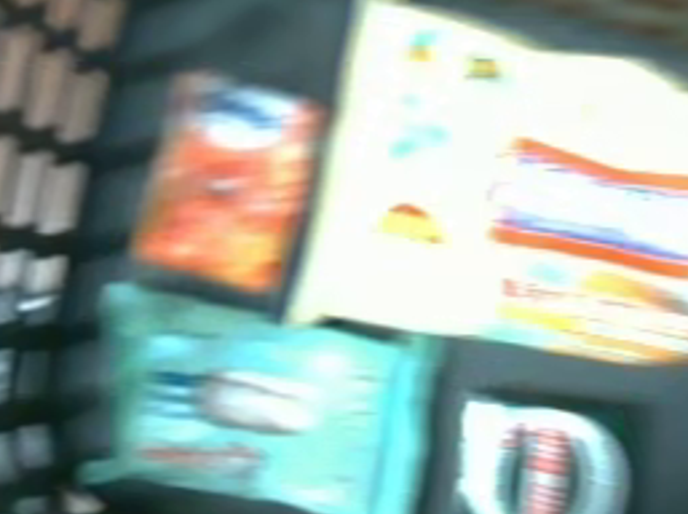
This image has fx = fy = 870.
Which side border of the image, left or right, has less space between it and the orange packet @ (x=226, y=180)? Left.
Reading the scene right to left like a line of text, which comes first, the orange packet @ (x=226, y=180) or the pale yellow packet @ (x=587, y=210)? The pale yellow packet.
Suppose you tipped the photo onto its side so its top edge faced right. Which of the pale yellow packet @ (x=587, y=210) or the teal packet @ (x=252, y=426) would sit nearer the left edge? The teal packet.
Which side of the teal packet @ (x=252, y=426) needs a block so the pale yellow packet @ (x=587, y=210) can't slide sideways into it, right or left, from the camera's view? Right.
